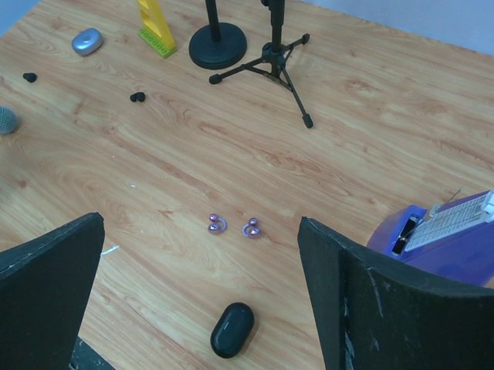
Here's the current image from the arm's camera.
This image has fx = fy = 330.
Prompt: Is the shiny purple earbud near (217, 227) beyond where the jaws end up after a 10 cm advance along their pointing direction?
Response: Yes.

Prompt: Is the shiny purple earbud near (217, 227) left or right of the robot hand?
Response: Right.

